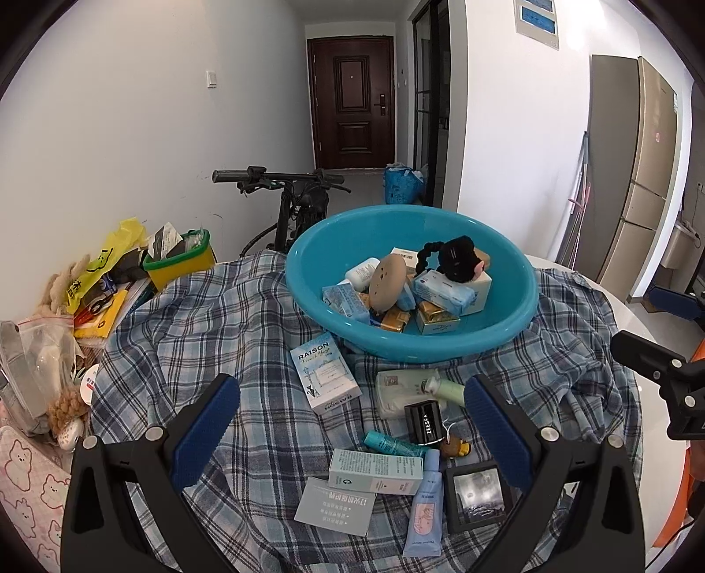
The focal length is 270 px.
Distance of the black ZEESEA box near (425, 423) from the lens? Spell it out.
nine inches
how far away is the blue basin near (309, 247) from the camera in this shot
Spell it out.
fifteen inches
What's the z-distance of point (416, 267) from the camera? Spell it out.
fifteen inches
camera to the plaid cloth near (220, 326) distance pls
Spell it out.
fifteen inches
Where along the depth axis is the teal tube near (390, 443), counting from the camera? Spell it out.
nine inches
